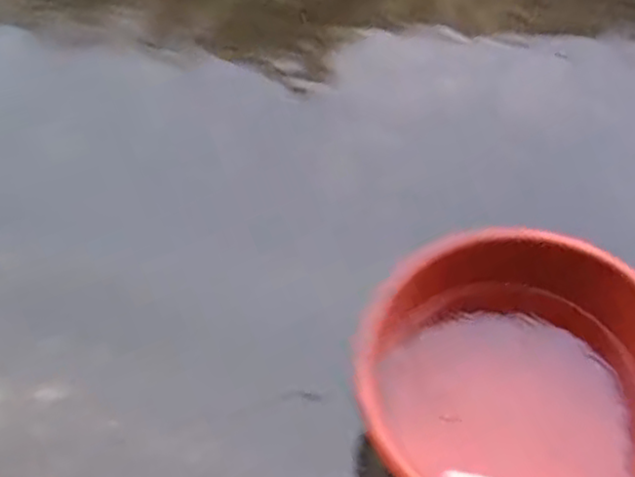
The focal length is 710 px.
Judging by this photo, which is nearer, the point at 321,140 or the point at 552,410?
the point at 552,410

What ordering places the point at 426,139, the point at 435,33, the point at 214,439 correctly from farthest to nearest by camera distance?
the point at 214,439 → the point at 426,139 → the point at 435,33

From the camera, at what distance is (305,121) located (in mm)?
2548

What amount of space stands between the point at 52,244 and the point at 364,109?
3.952 ft

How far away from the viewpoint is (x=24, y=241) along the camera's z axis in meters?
2.570

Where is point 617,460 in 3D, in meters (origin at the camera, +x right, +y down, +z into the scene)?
(0.519, 0.384, 1.184)

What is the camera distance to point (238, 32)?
2.423 metres

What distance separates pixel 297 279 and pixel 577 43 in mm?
1281

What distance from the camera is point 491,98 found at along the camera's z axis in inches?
91.98

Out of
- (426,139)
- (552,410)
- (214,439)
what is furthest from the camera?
(214,439)

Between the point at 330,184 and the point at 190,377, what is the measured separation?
904 millimetres

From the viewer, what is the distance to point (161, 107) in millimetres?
2572

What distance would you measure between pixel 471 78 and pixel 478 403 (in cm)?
140.0

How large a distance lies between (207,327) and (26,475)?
1.313m

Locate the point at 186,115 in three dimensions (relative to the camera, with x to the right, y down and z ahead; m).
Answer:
(-0.459, -0.432, 2.579)

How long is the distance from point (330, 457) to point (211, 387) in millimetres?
534

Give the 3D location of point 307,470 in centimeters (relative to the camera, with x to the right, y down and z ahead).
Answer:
(-3.8, 90.1, 272.2)

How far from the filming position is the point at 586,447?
118.8cm

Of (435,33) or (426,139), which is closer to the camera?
(435,33)

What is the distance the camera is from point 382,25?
7.416ft

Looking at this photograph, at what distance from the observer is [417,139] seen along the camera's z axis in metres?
2.476

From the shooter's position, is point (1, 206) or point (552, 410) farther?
point (1, 206)

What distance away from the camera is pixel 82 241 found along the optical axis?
2632mm
